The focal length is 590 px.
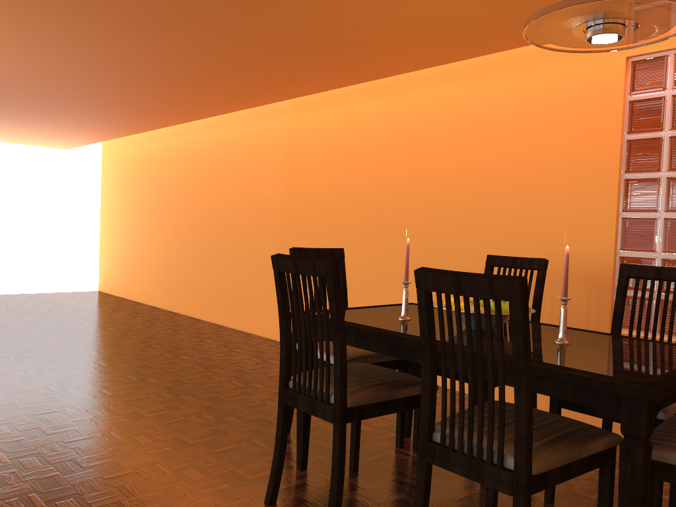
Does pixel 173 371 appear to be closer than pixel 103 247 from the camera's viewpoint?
Yes

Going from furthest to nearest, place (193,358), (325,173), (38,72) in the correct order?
(325,173), (193,358), (38,72)

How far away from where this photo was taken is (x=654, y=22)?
5.15 feet

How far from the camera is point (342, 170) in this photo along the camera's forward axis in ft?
13.2

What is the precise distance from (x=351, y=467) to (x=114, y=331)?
3.17 m

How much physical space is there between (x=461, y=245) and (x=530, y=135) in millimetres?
705

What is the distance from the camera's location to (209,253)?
5350mm

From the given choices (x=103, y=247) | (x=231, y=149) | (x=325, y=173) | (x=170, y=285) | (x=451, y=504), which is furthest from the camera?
(x=103, y=247)

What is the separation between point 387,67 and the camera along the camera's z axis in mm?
2953

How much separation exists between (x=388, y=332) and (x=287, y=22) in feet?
4.47

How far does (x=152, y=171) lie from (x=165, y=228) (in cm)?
69

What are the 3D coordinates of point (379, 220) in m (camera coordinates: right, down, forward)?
(0.27, -0.21, 3.77)

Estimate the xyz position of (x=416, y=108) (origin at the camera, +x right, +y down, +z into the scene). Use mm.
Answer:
(478, -877, 3544)

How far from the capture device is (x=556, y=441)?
135cm

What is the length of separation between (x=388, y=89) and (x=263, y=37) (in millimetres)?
1314

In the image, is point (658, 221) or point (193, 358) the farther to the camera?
point (193, 358)

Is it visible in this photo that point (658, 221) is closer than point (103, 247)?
Yes

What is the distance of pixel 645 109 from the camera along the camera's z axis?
8.51ft

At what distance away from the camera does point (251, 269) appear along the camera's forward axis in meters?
4.84

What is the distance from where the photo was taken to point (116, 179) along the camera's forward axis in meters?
6.96

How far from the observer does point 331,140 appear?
411cm

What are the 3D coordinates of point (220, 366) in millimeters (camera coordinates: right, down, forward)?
(-736, 707, 3679)

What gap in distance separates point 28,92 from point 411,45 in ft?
8.96
